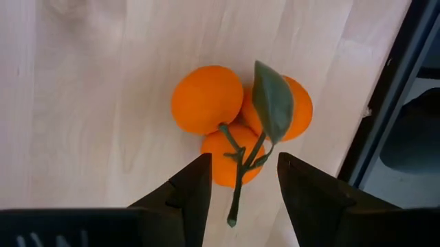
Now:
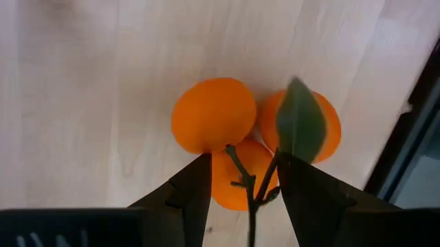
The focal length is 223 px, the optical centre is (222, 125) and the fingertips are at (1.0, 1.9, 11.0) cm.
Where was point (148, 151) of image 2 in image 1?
[146, 147]
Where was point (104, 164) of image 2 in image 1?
[105, 161]
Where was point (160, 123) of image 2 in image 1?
[158, 121]
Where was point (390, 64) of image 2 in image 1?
[352, 74]
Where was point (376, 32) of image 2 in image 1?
[340, 47]
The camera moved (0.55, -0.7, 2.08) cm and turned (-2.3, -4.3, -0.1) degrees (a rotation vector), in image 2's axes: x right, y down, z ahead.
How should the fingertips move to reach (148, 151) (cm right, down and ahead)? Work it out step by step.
Match in image 1: (146, 147)
Lens distortion: small
Without the rotation = (146, 147) rotated by (2.3, 4.3, 0.1) degrees = (164, 137)
Parallax in x = 164 - 148 = 16 px
Pixels from centre = 164 - 222 = -58 px
Depth = (focal length * move right - pixels from centre * move ahead) / parallax = (223 * 0.55 - (-58) * 2.08) / 16 = (122.65 - (-120.64)) / 16 = 243.29 / 16 = 15.2 cm
Right of the camera = (x - centre x) * depth / focal length = (148 - 222) * 15.2 / 223 = -5.0 cm
Down from the camera = (y - centre y) * depth / focal length = (151 - 125) * 15.2 / 223 = 1.8 cm
Offset = (right, down, depth) - fingertips = (-5.0, 1.8, 15.2) - (1.0, 1.9, 11.0) = (-6.0, -0.1, 4.2) cm
Between the fingers? no
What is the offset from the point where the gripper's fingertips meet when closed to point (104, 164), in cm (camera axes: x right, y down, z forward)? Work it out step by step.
Match in image 1: (105, 161)
Lens distortion: small
Without the rotation = (105, 161) rotated by (2.3, 4.3, 0.1) degrees = (126, 151)
Parallax in x = 126 - 104 = 22 px
Pixels from centre = 126 - 222 = -96 px
Depth = (focal length * move right - pixels from centre * move ahead) / parallax = (223 * 0.55 - (-96) * 2.08) / 22 = (122.65 - (-199.68)) / 22 = 322.33 / 22 = 14.7 cm
Right of the camera = (x - centre x) * depth / focal length = (104 - 222) * 14.7 / 223 = -7.8 cm
Down from the camera = (y - centre y) * depth / focal length = (164 - 125) * 14.7 / 223 = 2.6 cm
Offset = (right, down, depth) - fingertips = (-7.8, 2.6, 14.7) - (1.0, 1.9, 11.0) = (-8.8, 0.7, 3.7) cm
Between the fingers? no
